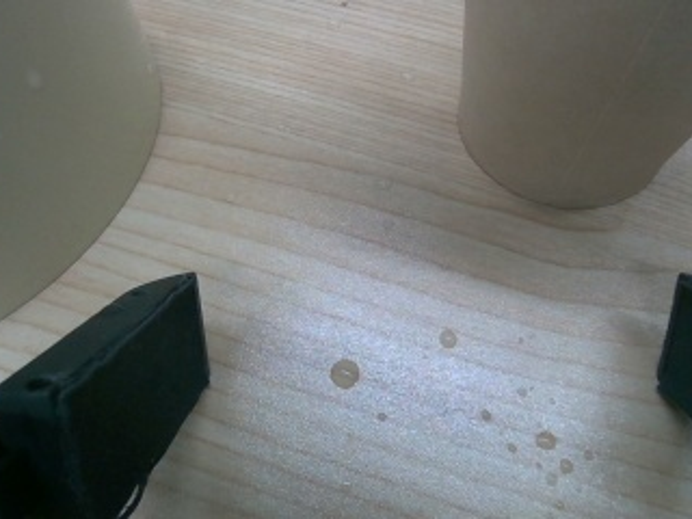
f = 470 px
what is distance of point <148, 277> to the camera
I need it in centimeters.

11.3 cm

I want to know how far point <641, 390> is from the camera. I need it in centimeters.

9.1 cm

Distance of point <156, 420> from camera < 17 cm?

yep

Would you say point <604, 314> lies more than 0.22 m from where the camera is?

nope

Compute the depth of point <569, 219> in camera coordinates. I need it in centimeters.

10.9 cm

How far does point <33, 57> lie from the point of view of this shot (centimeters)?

8.9 cm

